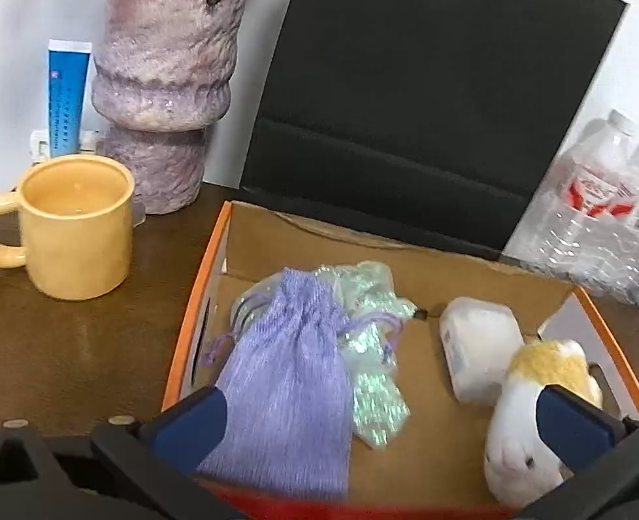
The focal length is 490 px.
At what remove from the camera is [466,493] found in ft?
0.944

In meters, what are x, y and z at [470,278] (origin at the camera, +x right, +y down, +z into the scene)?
(0.129, 0.016, 0.405)

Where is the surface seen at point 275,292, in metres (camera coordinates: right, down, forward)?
(-0.028, 0.020, 0.307)

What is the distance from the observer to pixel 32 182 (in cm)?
33.2

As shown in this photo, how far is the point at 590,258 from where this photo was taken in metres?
0.533

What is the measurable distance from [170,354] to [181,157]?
0.629 ft

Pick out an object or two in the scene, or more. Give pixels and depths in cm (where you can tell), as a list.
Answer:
- orange-rimmed cardboard box (194, 311): 26.9 cm
- yellow mug (73, 226): 30.5 cm
- black paper bag (426, 92): 35.9 cm
- iridescent green bag (374, 347): 32.4 cm
- yellow-and-white plush hamster (530, 419)
- blue tube (66, 95): 39.8 cm

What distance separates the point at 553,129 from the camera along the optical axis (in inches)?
14.45

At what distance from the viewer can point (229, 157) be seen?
521mm

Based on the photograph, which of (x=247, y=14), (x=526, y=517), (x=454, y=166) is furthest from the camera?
(x=247, y=14)

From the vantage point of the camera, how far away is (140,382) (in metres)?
0.305

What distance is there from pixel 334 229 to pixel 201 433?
0.889 feet

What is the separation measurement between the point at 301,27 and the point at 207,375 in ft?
0.834

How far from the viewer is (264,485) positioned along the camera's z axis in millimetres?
258

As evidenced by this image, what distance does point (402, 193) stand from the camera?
1.348 feet

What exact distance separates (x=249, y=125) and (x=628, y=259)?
48.5 centimetres

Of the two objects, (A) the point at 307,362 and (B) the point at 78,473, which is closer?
(B) the point at 78,473

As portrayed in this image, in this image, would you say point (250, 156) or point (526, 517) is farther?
point (250, 156)
